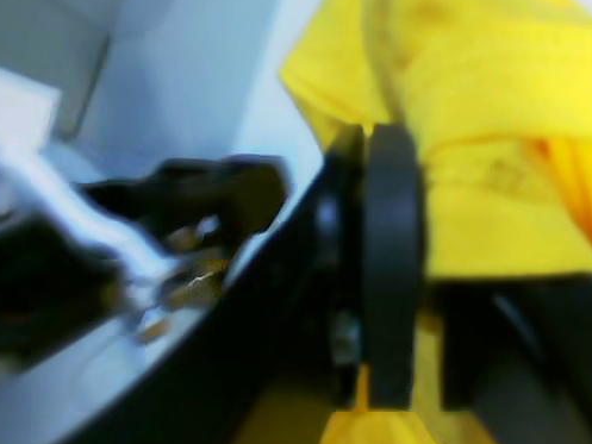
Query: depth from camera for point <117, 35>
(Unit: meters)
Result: 0.618
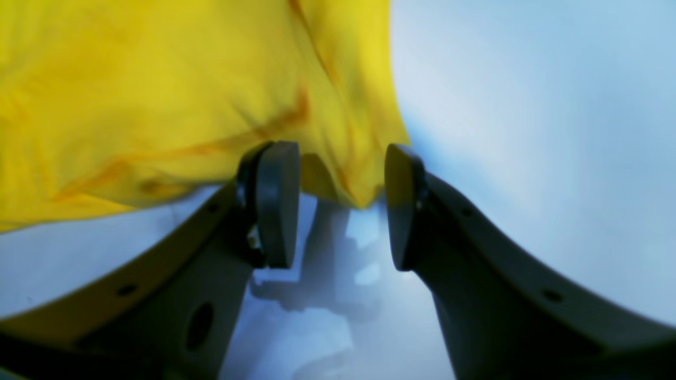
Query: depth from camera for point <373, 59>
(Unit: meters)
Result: 0.165
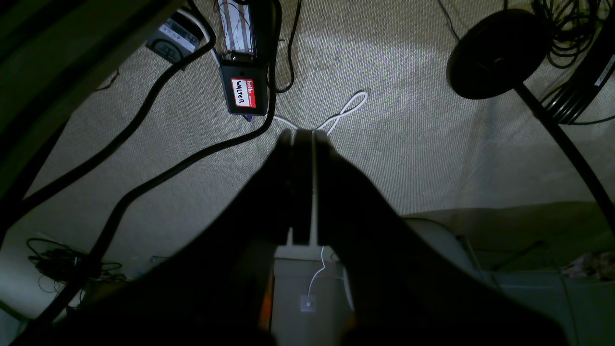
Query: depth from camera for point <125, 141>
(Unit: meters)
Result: 0.857
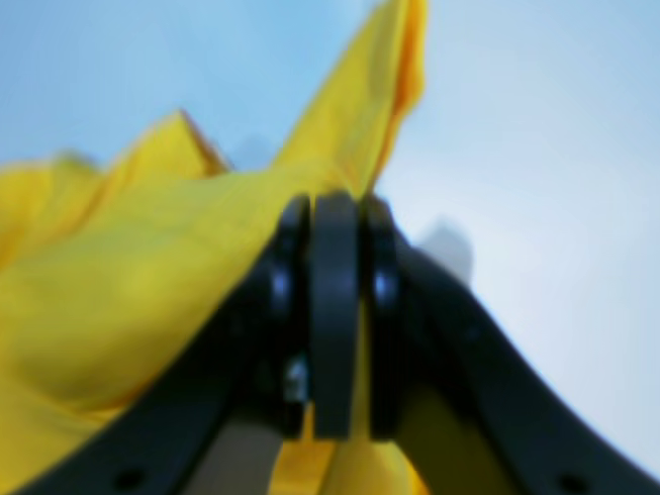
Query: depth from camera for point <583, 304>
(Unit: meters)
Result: 0.264
